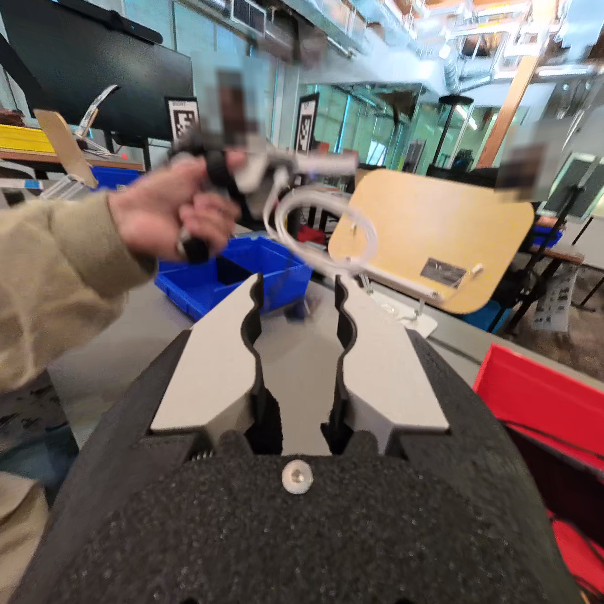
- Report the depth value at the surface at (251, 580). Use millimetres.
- 38 mm.
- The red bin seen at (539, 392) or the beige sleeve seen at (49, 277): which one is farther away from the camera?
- The red bin.
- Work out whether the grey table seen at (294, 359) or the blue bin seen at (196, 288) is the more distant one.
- The blue bin.
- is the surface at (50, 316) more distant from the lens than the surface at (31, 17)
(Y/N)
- N.
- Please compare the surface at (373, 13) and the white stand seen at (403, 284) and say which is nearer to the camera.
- The white stand seen at (403, 284).
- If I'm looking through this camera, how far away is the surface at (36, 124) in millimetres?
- 2859 mm.
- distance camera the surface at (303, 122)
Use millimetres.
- 1142 mm.
